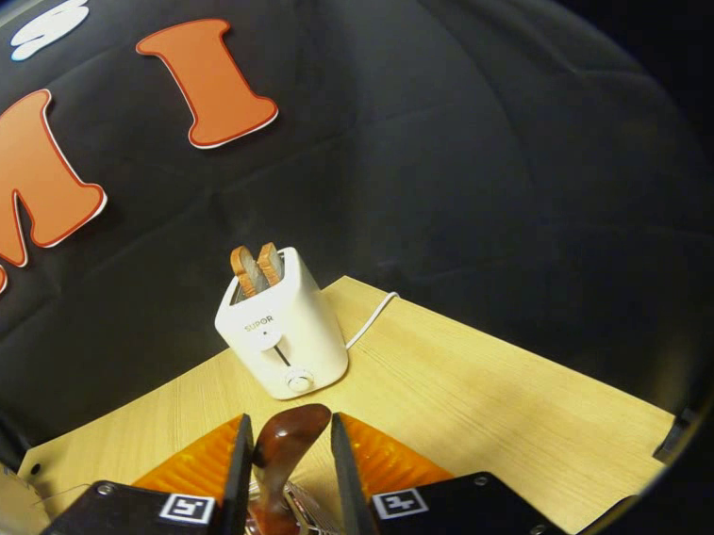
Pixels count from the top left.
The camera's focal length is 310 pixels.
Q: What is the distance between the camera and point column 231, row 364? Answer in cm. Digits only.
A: 48.9
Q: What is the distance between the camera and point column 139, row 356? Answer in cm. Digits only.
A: 43.2
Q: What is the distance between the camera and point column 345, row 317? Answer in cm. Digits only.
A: 51.2
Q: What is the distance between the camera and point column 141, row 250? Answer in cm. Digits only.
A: 38.3
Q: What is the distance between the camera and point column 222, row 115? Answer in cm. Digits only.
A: 38.1
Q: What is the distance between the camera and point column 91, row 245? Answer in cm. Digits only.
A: 32.7
